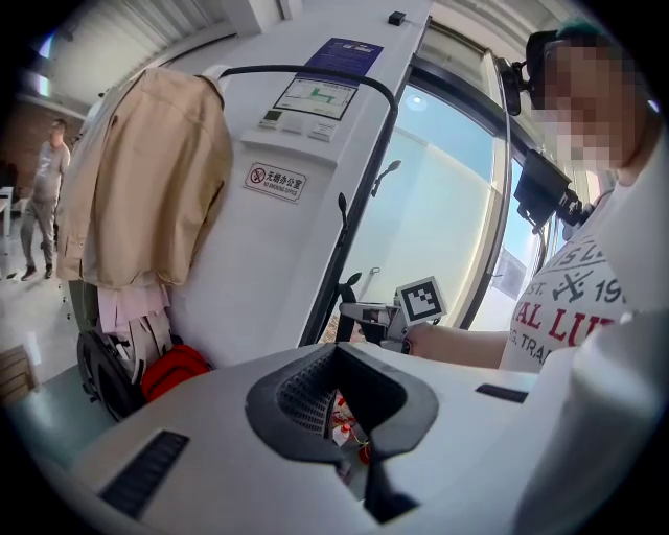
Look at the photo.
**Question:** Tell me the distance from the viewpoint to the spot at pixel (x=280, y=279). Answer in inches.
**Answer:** It's roughly 23.4 inches from the lens.

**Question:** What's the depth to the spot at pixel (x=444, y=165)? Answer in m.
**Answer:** The camera is 0.830 metres from the spot at pixel (x=444, y=165).

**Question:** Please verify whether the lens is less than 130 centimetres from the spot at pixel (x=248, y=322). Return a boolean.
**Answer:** True

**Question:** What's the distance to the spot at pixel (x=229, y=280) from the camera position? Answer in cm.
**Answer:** I'd estimate 60.0 centimetres.

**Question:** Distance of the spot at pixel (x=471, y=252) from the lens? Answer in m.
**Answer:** Estimated at 0.899 metres.

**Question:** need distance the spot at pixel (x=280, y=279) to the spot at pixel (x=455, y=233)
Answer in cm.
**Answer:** It comes to 108.1 centimetres.

